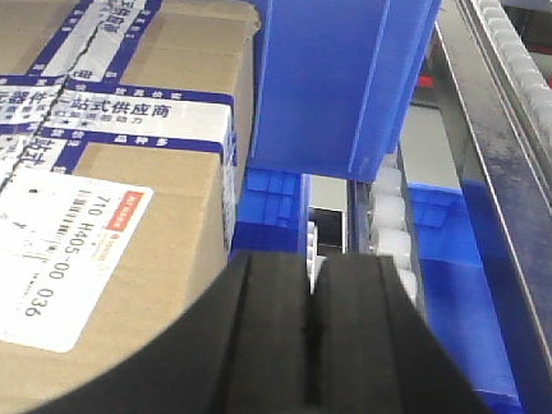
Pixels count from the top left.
the taped cardboard box at <72, 203> minus the point at <272, 354> depth: 7.3 in
